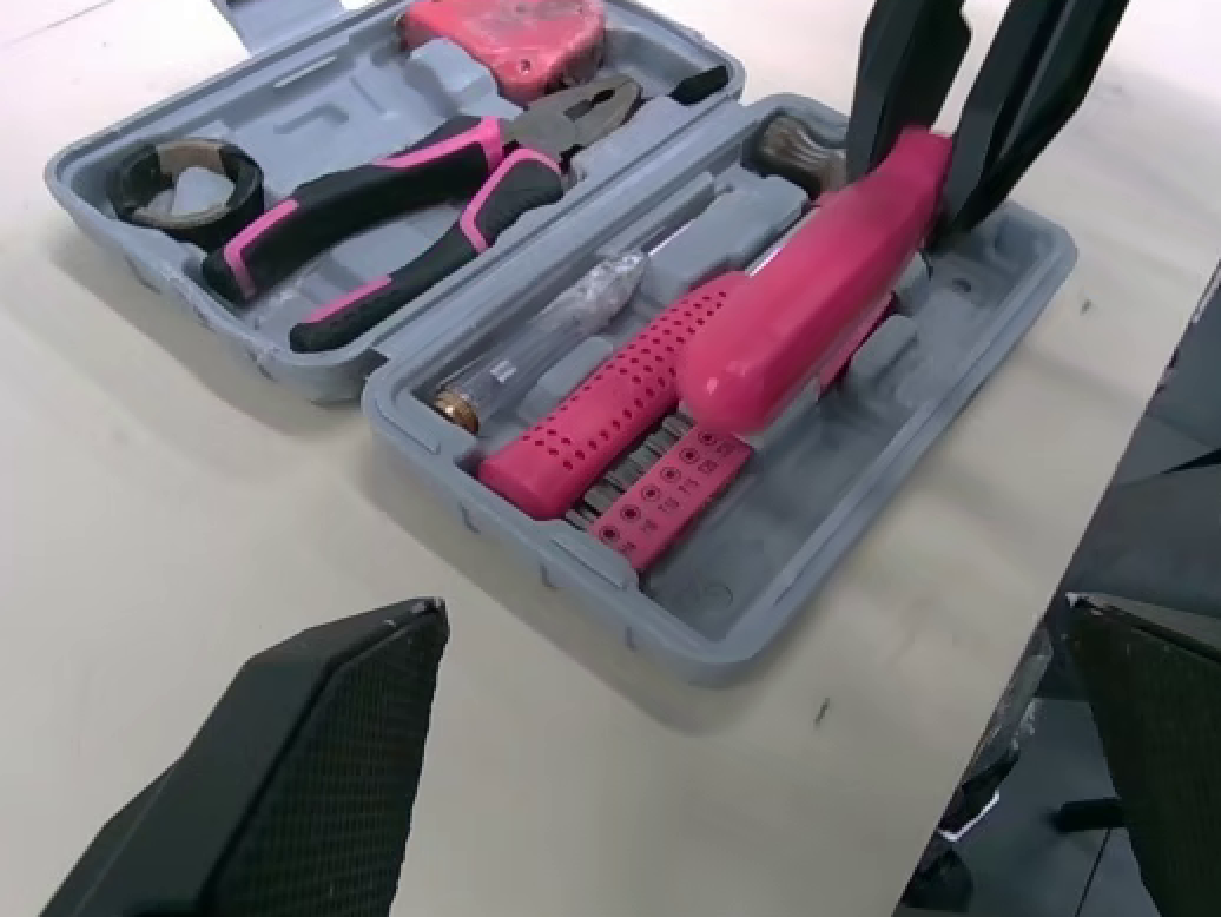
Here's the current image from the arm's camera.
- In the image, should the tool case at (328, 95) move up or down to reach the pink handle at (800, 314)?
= down
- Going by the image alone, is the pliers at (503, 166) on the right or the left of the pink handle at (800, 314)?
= left
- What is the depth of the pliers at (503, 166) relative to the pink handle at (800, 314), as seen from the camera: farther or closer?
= farther
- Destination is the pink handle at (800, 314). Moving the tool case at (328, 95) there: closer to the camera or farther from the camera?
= closer
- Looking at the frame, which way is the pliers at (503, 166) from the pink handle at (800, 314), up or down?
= up
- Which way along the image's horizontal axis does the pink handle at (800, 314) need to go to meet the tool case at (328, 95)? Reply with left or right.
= left
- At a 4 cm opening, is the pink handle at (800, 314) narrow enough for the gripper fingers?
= Yes
